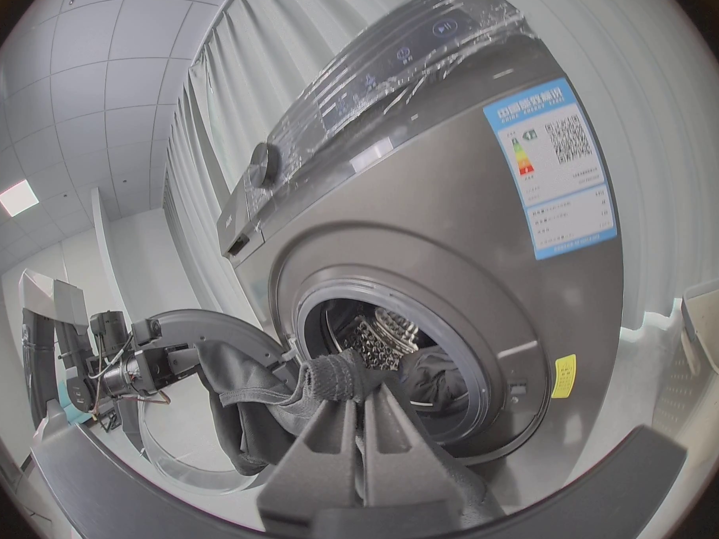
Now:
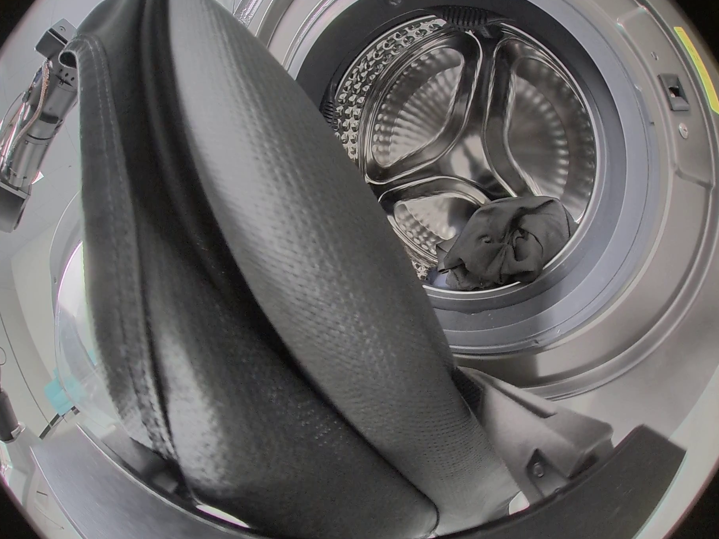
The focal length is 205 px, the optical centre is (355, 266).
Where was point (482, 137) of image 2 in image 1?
hidden
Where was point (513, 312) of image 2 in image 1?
[432, 424]
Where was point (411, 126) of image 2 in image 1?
hidden
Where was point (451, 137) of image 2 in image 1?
hidden
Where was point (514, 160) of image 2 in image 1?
hidden
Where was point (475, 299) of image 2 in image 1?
[417, 408]
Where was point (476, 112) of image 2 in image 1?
hidden
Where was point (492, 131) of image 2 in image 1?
hidden
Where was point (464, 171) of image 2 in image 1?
hidden
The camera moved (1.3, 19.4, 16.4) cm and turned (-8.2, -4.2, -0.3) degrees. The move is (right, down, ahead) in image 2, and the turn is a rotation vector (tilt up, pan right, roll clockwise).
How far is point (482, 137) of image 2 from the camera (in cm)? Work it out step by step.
Same point in image 1: hidden, so can't triangulate
Depth by eye ≈ 28.2 cm
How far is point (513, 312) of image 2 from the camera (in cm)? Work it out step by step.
Same point in image 1: (432, 424)
Lens distortion: too large to triangulate
Depth by eye ≈ 15.5 cm
